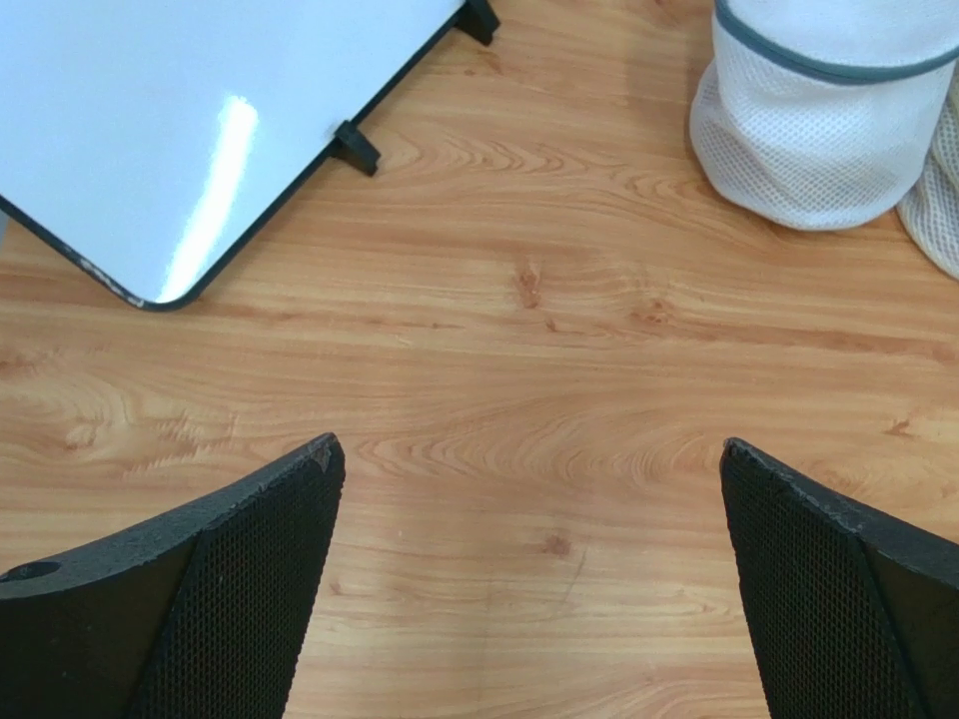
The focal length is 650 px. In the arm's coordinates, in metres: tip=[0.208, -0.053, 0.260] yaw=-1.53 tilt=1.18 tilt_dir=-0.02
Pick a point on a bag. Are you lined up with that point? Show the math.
Bag: at (820, 96)
Where the gripper would land, going straight down: (464, 517)
Error right in the image ≈ 0.192 m
Error up in the image ≈ 0.241 m
Image right, in the arm's axes = (cos(yaw), sin(yaw)) = (cos(-1.53), sin(-1.53)) = (0.041, -0.999)
Image up, in the arm's axes = (-sin(yaw), cos(yaw)) = (0.999, 0.041)
Move = error right × image right + error up × image up = 0.192 × (0.041, -0.999) + 0.241 × (0.999, 0.041) = (0.249, -0.182) m
Target = tip + move = (0.208, -0.053) + (0.249, -0.182) = (0.457, -0.235) m
Distance to move = √(0.249² + (-0.182)²) = 0.308 m
Lined up (within 0.02 m)? 0.308 ≥ 0.02, so no
